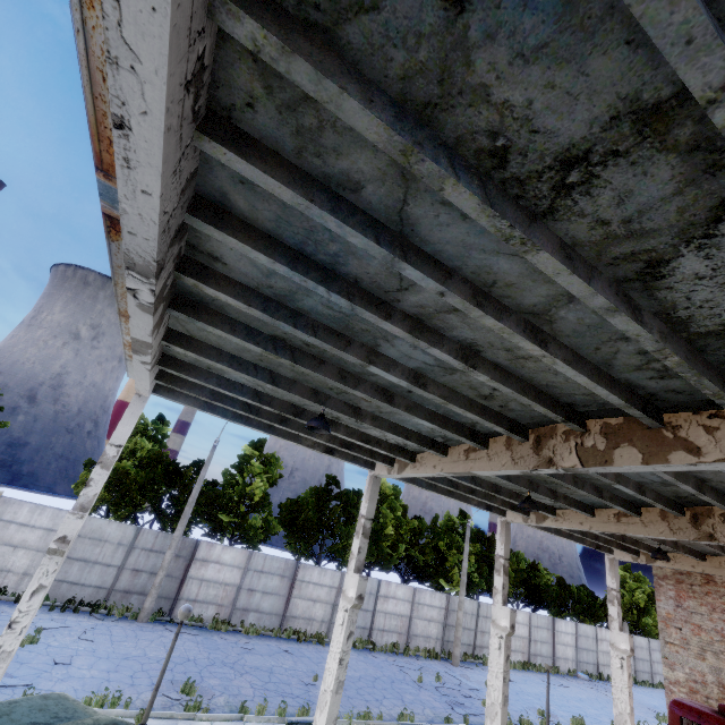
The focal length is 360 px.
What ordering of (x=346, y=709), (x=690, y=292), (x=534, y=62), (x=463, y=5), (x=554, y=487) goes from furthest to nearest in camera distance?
(x=346, y=709) > (x=554, y=487) > (x=690, y=292) > (x=534, y=62) > (x=463, y=5)

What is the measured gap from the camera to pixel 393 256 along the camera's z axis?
11.3 feet

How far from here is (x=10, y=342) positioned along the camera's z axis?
235 ft

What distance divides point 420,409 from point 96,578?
64.3ft

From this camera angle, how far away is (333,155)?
2.95 meters

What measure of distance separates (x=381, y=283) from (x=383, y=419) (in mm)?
4445

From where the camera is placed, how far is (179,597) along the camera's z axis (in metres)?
18.8

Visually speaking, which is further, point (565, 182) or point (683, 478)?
point (683, 478)

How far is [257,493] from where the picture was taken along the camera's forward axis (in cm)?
2403

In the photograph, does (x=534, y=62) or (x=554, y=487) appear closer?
(x=534, y=62)

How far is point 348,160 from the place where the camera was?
9.70 ft

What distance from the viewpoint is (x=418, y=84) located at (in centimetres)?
231

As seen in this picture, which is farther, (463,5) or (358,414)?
(358,414)

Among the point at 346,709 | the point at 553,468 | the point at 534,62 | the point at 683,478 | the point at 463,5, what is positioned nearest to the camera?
the point at 463,5

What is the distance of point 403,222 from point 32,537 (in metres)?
22.5

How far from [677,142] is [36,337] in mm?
97304

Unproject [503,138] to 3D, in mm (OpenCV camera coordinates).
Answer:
(962, -1526, 2473)

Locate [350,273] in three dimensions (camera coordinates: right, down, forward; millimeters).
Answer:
(-144, -1073, 4375)

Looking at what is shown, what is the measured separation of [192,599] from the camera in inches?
748

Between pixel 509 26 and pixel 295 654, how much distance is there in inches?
921

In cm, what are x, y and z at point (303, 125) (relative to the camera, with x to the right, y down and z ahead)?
(-46, -182, 278)

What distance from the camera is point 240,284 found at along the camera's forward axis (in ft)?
16.3

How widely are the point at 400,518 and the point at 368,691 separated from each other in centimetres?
1306
